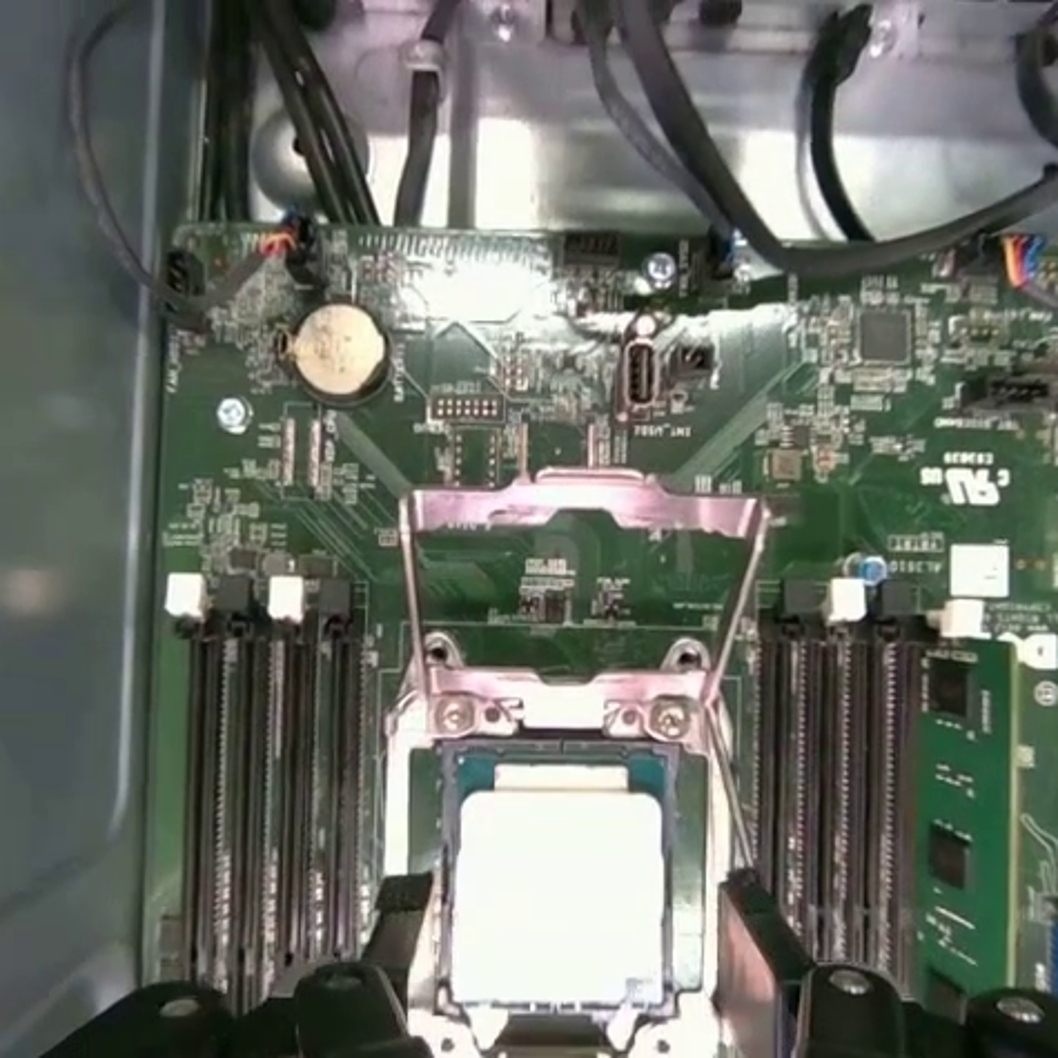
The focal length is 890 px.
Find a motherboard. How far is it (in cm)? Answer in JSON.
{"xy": [606, 569], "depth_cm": 19.7}
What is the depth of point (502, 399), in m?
0.198
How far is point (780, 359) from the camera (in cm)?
20.0
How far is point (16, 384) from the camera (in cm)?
14.3
